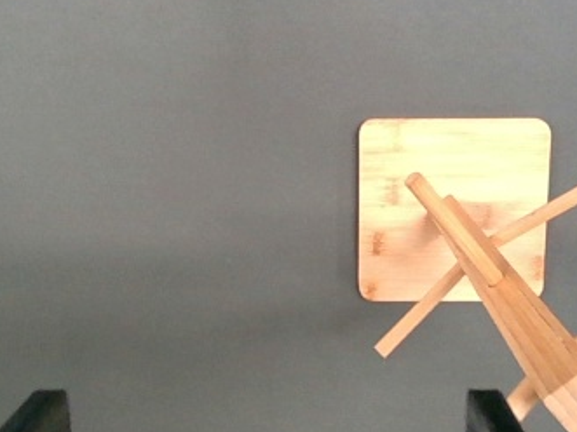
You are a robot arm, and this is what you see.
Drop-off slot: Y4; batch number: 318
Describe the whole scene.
A light wooden stand with a square, round-cornered base and several angled pegs is on the right, seen from above. It is on a plain grey surface, and most of the left side is empty. Two dark gripper fingertips show at the bottom edge.

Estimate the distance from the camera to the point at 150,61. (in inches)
approximately 22.7 in

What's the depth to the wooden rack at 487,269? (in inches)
approximately 14.2 in

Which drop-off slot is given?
The drop-off slot is Y4.

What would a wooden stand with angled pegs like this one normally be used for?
It is normally used for hanging mugs or cups.

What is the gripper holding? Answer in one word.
Nothing

